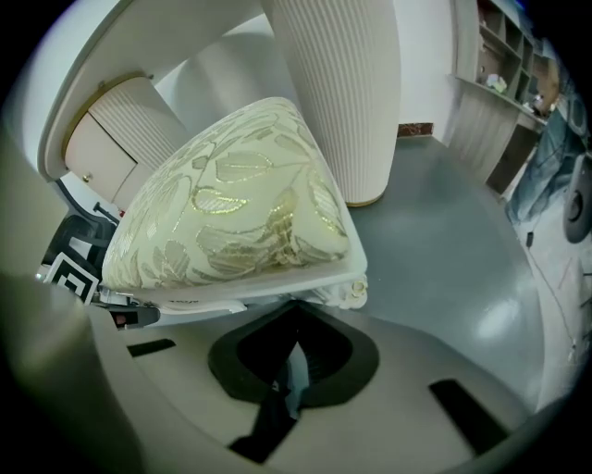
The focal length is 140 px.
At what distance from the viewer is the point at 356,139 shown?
30.0 cm

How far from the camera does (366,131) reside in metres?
0.277

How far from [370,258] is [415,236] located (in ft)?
0.612

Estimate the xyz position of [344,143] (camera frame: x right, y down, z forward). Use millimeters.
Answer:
(128, -239, 323)

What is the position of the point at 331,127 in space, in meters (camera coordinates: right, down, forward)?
(0.089, -0.269, 0.297)

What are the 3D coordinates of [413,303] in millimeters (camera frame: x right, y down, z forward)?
(337, 199, 310)

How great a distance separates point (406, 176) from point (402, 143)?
0.312 m

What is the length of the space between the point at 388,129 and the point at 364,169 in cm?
13.3

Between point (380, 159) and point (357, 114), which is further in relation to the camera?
point (380, 159)

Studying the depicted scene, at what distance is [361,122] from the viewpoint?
26.0 centimetres

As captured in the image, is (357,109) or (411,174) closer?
(357,109)

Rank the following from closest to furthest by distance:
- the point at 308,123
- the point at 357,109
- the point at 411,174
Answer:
the point at 357,109
the point at 308,123
the point at 411,174

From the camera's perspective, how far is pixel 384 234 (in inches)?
17.07

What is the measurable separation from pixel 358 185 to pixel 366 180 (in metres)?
0.031

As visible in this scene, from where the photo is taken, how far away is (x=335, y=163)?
1.274 feet

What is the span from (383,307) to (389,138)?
47.1 centimetres

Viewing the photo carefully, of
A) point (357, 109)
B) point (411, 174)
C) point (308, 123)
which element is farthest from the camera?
point (411, 174)

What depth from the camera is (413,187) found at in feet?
1.569

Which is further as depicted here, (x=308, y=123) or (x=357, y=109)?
(x=308, y=123)

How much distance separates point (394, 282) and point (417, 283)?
7.6 cm

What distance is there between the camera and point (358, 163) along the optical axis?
0.358m

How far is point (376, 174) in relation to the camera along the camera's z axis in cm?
38.7

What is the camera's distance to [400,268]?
367mm
